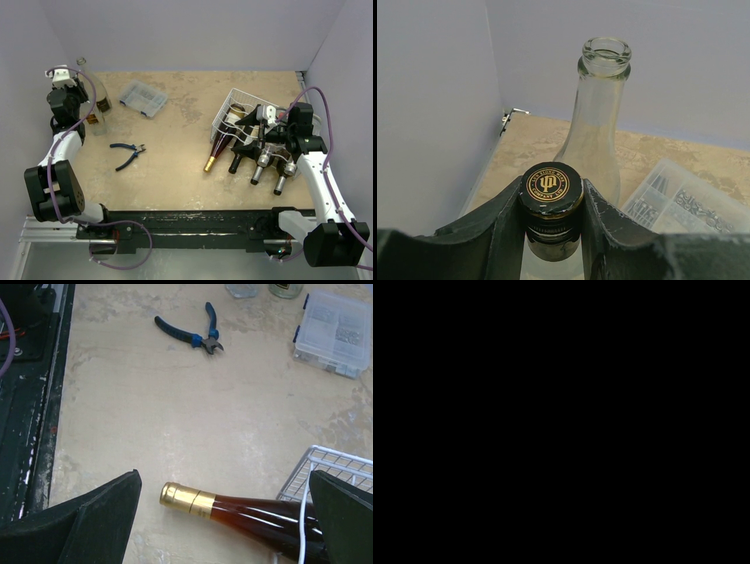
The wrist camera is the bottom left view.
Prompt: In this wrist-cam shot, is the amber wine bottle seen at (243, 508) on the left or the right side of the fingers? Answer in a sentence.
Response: From the hand's current position, the amber wine bottle seen at (243, 508) is to the right.

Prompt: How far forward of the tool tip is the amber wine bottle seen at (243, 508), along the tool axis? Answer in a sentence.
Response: The remaining forward travel before the fingers are even with the amber wine bottle seen at (243, 508) is 8.2 centimeters.

